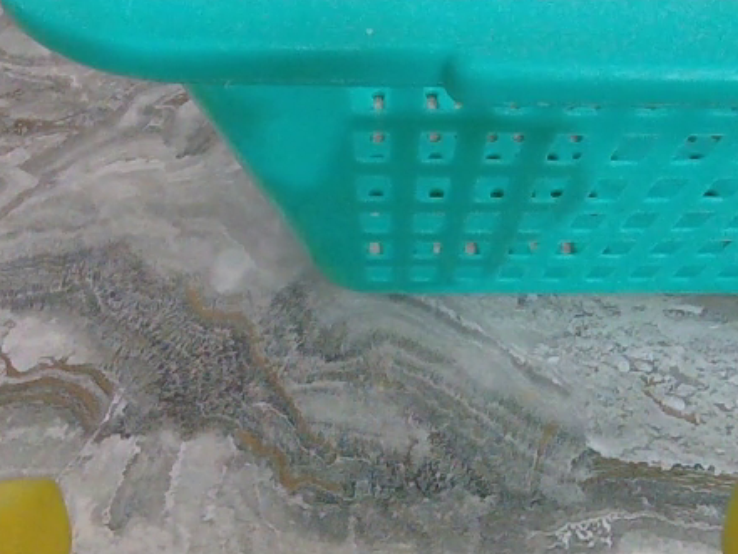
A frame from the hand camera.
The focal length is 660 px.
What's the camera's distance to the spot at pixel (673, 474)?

It's about 147 mm away.

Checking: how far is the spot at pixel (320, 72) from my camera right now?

76 mm from the camera.

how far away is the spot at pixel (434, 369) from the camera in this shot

Around 165 mm.

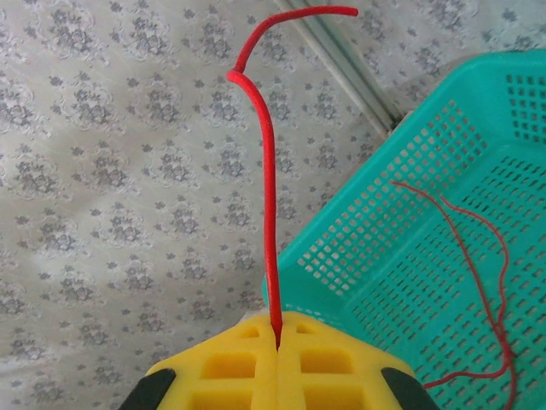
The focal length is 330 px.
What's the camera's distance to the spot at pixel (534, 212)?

It's about 321 mm away.

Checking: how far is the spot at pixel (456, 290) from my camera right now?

331 mm from the camera.

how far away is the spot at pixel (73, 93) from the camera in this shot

Around 411 mm.

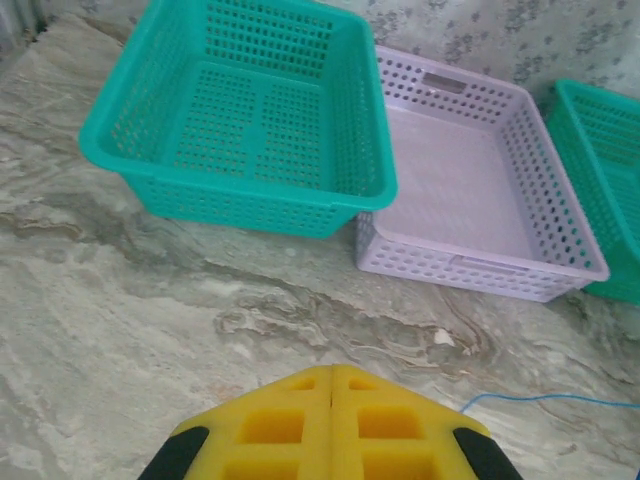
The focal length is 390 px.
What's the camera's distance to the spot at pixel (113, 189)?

It's about 401 mm away.

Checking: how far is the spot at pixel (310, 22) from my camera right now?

517 mm from the camera.

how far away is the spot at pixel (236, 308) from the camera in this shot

Around 362 mm.

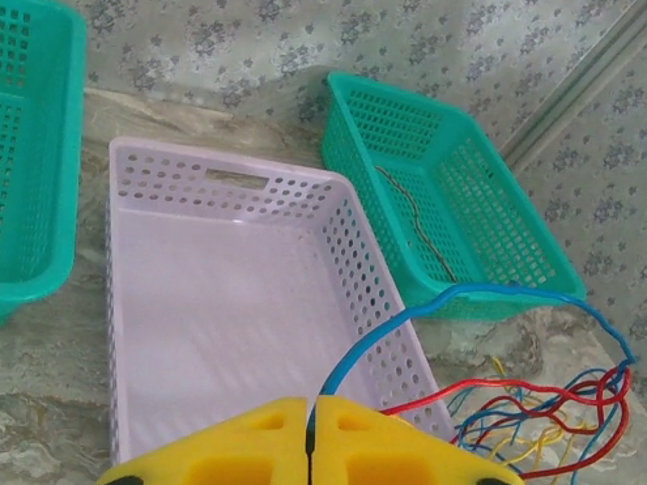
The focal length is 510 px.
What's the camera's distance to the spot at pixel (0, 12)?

It's about 468 mm away.

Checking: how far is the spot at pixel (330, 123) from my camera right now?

661 mm from the camera.

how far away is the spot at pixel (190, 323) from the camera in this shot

Around 452 mm.

